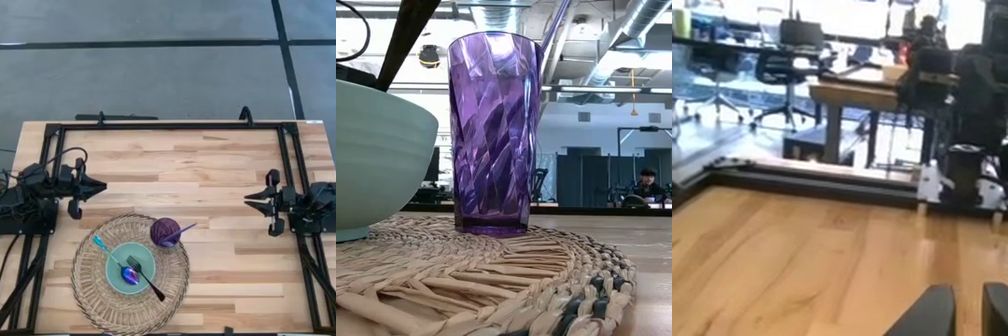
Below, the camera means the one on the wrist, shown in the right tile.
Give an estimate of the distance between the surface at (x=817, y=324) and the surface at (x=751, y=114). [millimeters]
roughly 4665 mm
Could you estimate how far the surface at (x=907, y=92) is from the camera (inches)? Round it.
It's about 23 in away.
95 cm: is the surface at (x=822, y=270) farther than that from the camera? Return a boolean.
false
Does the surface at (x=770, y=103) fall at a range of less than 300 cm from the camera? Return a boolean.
false
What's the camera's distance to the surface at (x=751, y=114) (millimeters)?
Its depth is about 5018 mm.
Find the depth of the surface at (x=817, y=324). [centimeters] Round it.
46 cm, roughly.
